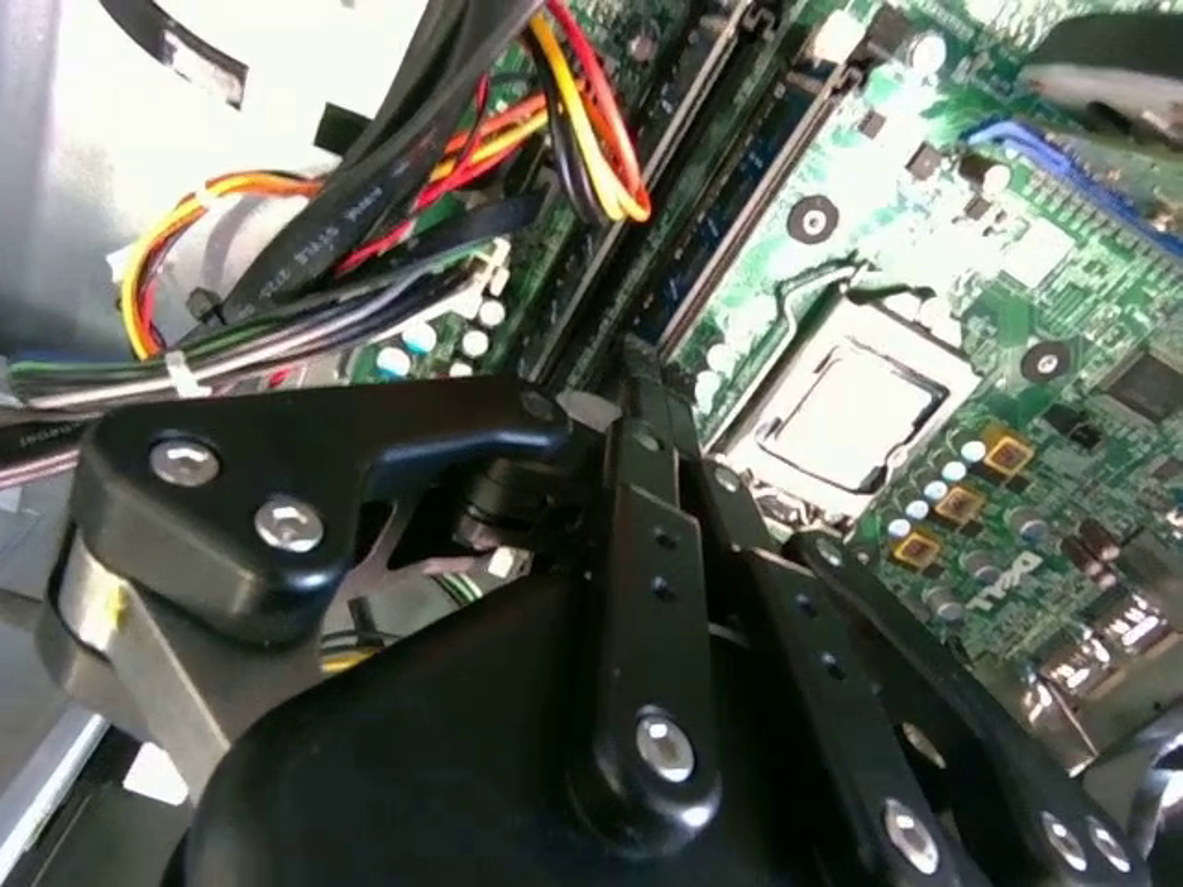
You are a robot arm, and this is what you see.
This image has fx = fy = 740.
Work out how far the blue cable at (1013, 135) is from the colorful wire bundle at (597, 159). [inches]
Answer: 3.8
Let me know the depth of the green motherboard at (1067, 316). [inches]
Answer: 7.0
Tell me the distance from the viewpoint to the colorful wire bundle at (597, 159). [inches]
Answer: 3.8
